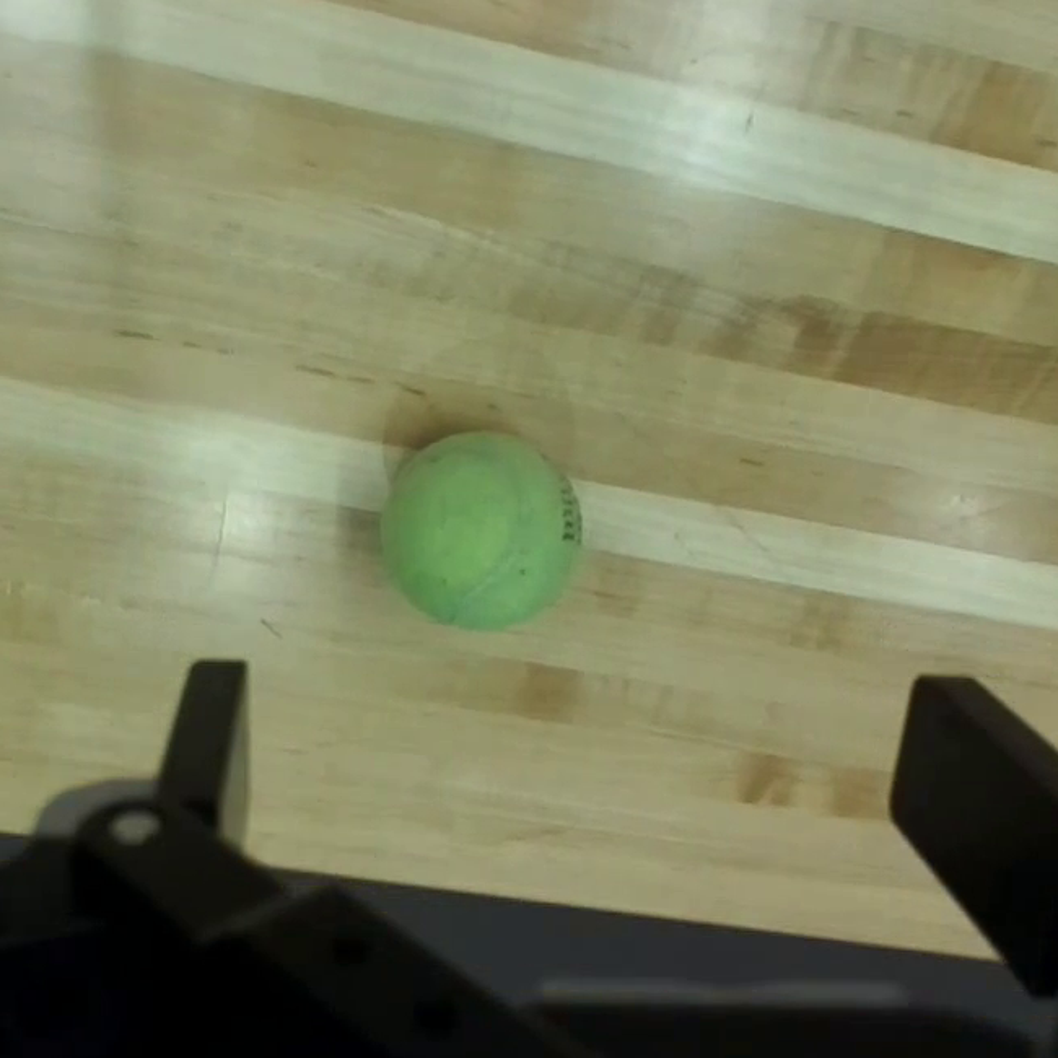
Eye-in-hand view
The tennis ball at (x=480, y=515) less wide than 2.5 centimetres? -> No
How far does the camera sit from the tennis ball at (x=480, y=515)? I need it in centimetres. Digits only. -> 36.1
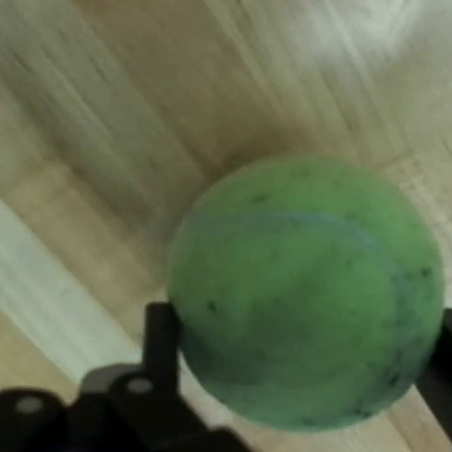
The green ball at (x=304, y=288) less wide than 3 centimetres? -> No
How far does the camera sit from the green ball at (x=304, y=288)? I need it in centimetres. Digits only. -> 14.3
